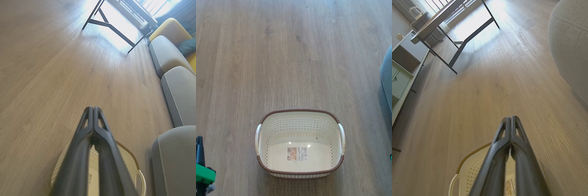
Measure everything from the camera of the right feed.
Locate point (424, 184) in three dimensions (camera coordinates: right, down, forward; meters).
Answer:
(-0.373, 0.496, 0.831)

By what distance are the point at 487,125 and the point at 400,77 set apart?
135.9cm

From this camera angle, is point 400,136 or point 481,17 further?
point 481,17

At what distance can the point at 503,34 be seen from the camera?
4.370ft

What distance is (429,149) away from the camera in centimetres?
99.2

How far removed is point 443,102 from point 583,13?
1215 millimetres

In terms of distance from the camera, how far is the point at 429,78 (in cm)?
199.0

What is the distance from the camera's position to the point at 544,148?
495 mm

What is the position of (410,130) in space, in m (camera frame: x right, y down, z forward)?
(-0.735, 0.305, 1.383)

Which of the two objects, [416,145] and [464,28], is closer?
[416,145]

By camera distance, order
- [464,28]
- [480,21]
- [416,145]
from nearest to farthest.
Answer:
[416,145] → [480,21] → [464,28]

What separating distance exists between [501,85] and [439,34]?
2601mm

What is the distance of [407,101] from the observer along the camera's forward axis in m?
2.00

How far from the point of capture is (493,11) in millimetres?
2009

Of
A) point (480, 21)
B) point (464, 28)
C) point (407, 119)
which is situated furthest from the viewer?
point (464, 28)

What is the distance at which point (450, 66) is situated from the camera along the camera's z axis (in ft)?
4.75

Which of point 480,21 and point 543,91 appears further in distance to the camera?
point 480,21

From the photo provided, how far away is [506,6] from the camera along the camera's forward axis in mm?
1824

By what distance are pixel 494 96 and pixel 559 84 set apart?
399 mm

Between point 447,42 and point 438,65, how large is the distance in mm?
729

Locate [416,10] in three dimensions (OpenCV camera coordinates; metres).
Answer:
(-1.166, -1.406, 2.312)

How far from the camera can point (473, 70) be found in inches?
50.48

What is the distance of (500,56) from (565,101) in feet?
2.35
